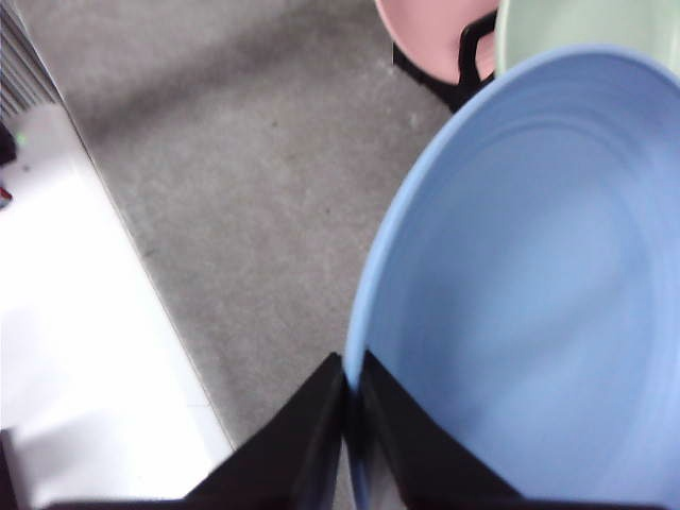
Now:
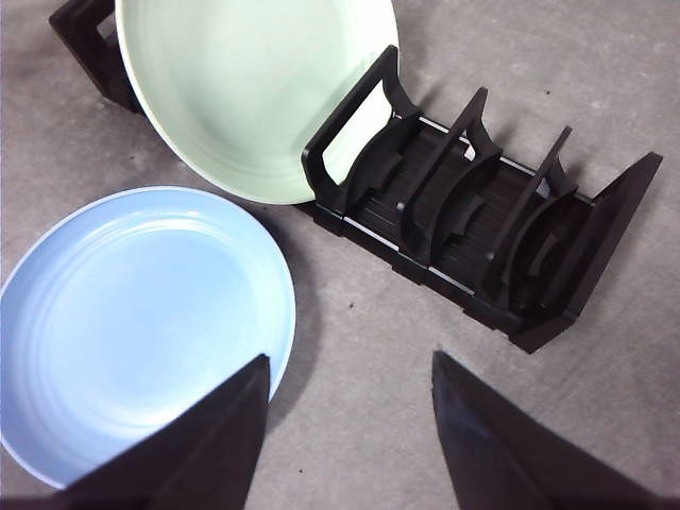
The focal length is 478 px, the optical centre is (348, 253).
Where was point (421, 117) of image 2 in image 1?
out of view
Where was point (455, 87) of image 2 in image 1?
out of view
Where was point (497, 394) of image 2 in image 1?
on the gripper
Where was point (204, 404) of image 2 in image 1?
on the gripper
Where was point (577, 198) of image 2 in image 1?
out of view
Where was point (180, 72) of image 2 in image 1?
[525, 41]
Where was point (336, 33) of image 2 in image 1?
[650, 53]
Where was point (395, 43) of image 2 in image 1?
out of view
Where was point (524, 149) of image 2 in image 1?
out of view
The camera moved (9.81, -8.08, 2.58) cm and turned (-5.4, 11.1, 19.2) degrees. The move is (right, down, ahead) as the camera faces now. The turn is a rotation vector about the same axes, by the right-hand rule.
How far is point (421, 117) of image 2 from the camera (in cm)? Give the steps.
Same point in image 1: out of view, so can't triangulate
Depth by eye ≈ 36.3 cm
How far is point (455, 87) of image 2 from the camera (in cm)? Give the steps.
Same point in image 1: out of view, so can't triangulate
Depth by eye ≈ 39.7 cm
